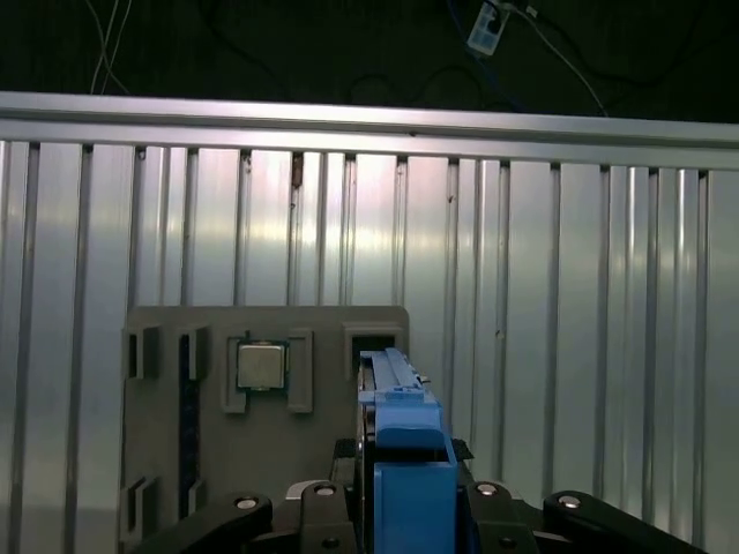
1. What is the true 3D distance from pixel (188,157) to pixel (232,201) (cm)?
about 4.9 centimeters
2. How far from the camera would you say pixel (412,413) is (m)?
about 0.122 meters
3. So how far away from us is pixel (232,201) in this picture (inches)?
about 13.7 inches
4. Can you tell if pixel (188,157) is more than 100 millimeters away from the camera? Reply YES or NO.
YES
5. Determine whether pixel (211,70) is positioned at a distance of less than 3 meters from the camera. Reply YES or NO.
YES
